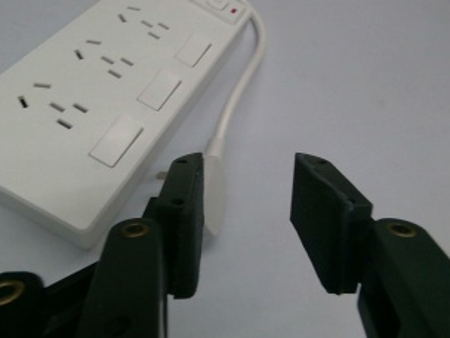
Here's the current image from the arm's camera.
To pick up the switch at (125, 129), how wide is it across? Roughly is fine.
14 mm
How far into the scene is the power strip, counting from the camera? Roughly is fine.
157 mm
